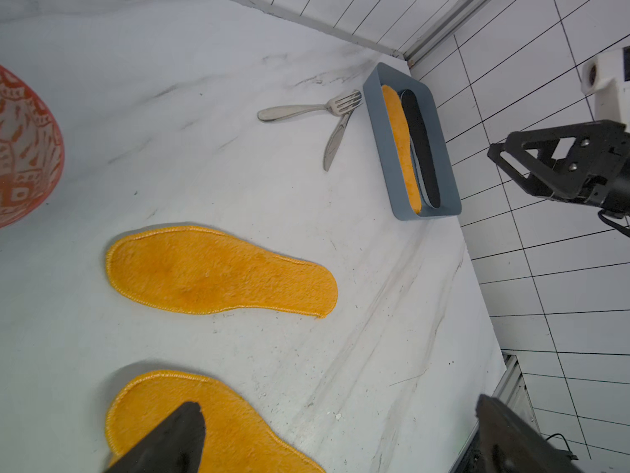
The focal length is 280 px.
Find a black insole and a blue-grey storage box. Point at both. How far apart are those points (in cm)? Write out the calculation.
Black insole: pixel (417, 131), depth ≈ 55.9 cm
Blue-grey storage box: pixel (384, 76), depth ≈ 52.6 cm
Difference in the image plane ≈ 11.1 cm
Depth difference = 55.9 − 52.6 = 3.3 cm
Distance = √(difference in the image plane² + depth difference²) = √(11.1² + 3.3²) = 11.6 cm
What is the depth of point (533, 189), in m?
0.261
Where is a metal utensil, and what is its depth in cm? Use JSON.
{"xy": [342, 104], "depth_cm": 46.1}
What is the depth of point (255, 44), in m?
0.373
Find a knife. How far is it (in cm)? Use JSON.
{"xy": [337, 135], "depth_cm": 44.2}
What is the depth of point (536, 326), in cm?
61.7
